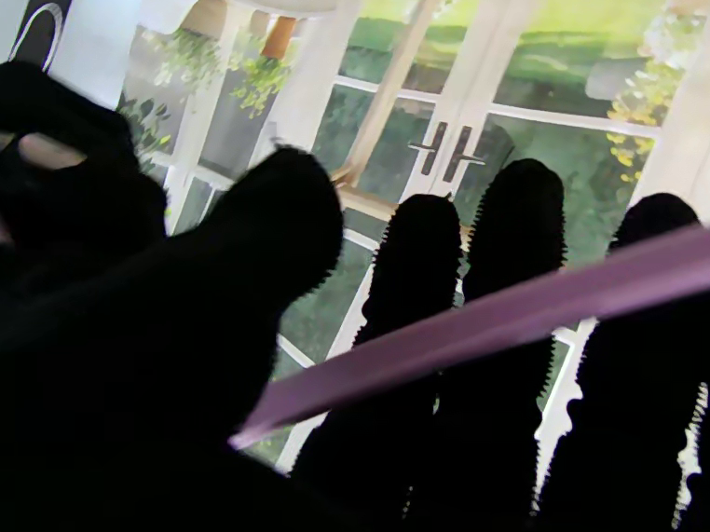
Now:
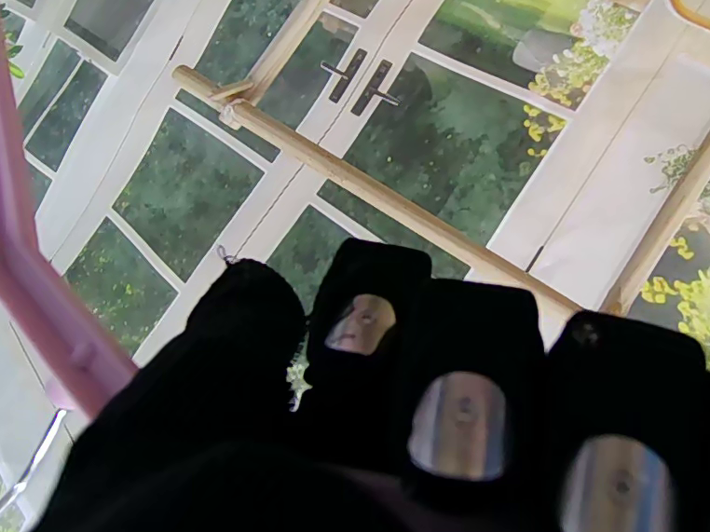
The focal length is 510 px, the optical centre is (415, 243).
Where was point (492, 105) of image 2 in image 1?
[576, 142]
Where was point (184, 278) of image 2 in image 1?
[318, 360]
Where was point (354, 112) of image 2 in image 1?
[446, 179]
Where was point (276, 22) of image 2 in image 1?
[363, 117]
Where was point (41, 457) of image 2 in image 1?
out of view
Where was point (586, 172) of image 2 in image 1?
[689, 184]
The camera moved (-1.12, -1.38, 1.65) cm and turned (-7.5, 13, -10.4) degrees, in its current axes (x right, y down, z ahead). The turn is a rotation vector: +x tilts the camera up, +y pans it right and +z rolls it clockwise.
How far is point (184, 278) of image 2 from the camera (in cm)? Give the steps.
Match in image 1: (318, 360)
Lens distortion: small
With the camera's turn undone = (318, 360) rotated by (7.5, -13, 10.4) degrees = (179, 266)
Disparity in y = 266 - 278 = -12 px
Pixels from centre = 266 - 243 = 23 px
Depth = (focal length * move down - pixels from centre * move ahead) / disparity = (510 * (-1.38) - 23 * 1.65) / (-12) = (-703.8 - 37.95) / (-12) = -741.75 / (-12) = 61.8 cm
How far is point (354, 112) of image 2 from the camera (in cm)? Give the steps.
Match in image 1: (446, 179)
Lens distortion: small
With the camera's turn undone = (446, 179) rotated by (7.5, -13, 10.4) degrees = (347, 105)
Disparity in x = 347 - 354 = -7 px, too small to triangulate
Depth by eye: about 60.2 cm
